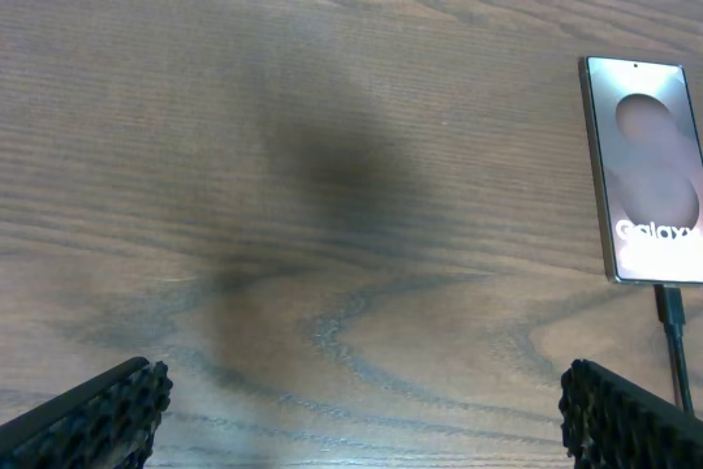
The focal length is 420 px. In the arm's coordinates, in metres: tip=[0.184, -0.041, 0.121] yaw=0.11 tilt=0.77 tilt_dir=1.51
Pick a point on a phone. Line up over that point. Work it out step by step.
Phone: at (661, 240)
Going straight down, the gripper lands at: (321, 372)
Error right in the picture ≈ 0.213 m
Error up in the picture ≈ 0.082 m
Picture right, in the arm's axes = (cos(yaw), sin(yaw)) = (cos(0.11), sin(0.11)) = (0.994, 0.110)
Picture up, in the arm's axes = (-sin(yaw), cos(yaw)) = (-0.110, 0.994)
Move = error right * picture right + error up * picture up = 0.213 * (0.994, 0.110) + 0.082 * (-0.110, 0.994) = (0.203, 0.105) m
Goal = tip + move = (0.184, -0.041) + (0.203, 0.105) = (0.387, 0.064) m
Length of the move = sqrt(0.203^2 + 0.105^2) = 0.229 m
Lined up before moving (within 0.02 m)? 0.229 >= 0.02, so no
